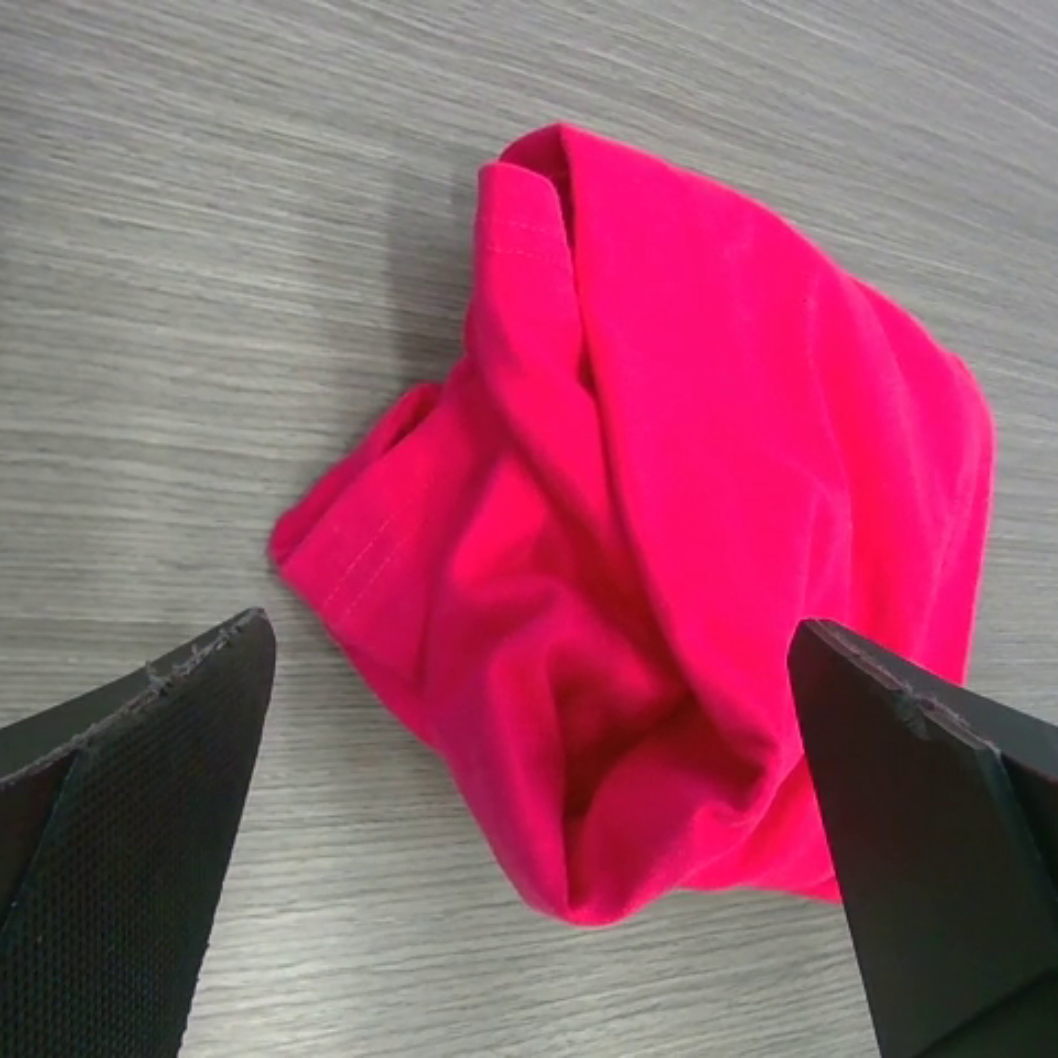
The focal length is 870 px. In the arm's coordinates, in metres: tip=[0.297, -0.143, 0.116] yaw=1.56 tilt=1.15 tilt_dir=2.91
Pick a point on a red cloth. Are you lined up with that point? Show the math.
Red cloth: at (693, 446)
Going straight down, the gripper lands at: (423, 663)
Gap right in the image ~ 0.060 m
Gap up in the image ~ 0.055 m
Image right, in the arm's axes = (cos(yaw), sin(yaw)) = (cos(1.56), sin(1.56)) = (0.011, 1.000)
Image up, in the arm's axes = (-sin(yaw), cos(yaw)) = (-1.000, 0.011)
Move = gap right * image right + gap up * image up = 0.060 * (0.011, 1.000) + 0.055 * (-1.000, 0.011) = (-0.054, 0.061) m
Target = tip + move = (0.297, -0.143) + (-0.054, 0.061) = (0.243, -0.082) m
Length of the move = sqrt((-0.054)**2 + 0.061**2) = 0.081 m
Lined up (within 0.02 m)? 0.081 >= 0.02, so no
